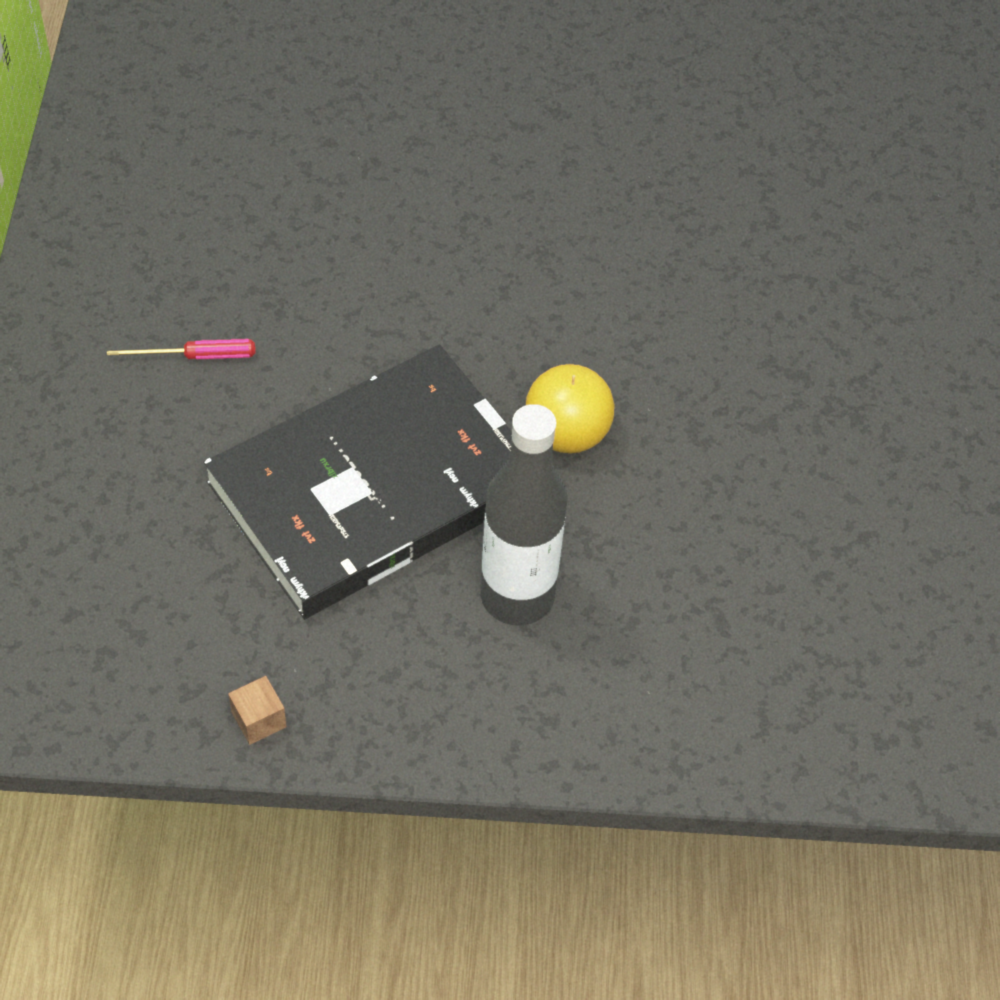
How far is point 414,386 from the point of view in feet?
5.075

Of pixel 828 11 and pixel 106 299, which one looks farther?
pixel 828 11

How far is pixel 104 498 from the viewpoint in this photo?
4.938ft

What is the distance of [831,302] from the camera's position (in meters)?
1.656

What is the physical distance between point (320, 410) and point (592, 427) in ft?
0.745

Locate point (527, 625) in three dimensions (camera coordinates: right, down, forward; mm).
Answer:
(22, 99, 1455)

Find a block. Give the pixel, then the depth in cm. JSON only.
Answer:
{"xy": [257, 710], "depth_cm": 136.8}

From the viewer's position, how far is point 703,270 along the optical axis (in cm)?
167.1

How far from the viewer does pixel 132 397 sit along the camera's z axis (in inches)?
61.56

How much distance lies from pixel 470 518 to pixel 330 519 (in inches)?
4.47

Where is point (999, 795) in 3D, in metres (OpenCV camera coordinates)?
(0.378, 0.224, 1.390)

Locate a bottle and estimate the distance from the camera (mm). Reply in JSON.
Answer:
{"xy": [524, 524], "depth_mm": 1337}

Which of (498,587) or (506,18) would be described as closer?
(498,587)

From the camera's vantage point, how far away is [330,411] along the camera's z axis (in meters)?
1.528

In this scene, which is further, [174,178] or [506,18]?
[506,18]

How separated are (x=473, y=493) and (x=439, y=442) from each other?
0.189ft

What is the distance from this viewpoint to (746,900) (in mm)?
2020

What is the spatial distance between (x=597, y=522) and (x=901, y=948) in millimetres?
763

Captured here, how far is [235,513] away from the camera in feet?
4.891
